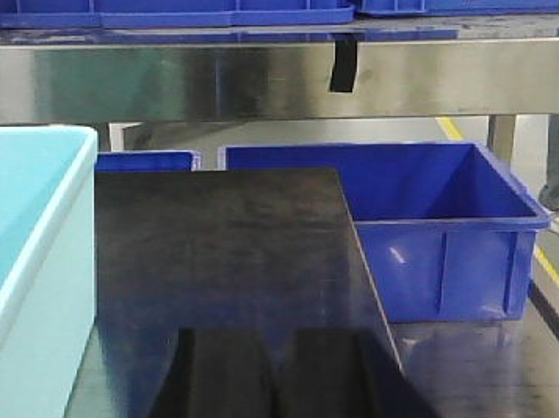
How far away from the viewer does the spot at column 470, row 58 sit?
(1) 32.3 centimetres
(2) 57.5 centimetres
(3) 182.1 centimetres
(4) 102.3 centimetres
(2) 57.5 centimetres
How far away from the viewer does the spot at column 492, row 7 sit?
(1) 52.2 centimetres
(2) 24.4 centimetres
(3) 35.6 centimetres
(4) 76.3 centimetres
(4) 76.3 centimetres
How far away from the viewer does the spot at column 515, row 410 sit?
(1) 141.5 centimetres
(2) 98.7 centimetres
(2) 98.7 centimetres
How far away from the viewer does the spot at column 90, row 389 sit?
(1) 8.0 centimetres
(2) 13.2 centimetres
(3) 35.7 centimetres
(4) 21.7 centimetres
(3) 35.7 centimetres
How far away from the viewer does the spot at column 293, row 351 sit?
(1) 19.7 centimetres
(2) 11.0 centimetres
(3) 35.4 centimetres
(2) 11.0 centimetres
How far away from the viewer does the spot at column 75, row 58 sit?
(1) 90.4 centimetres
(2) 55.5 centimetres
(2) 55.5 centimetres
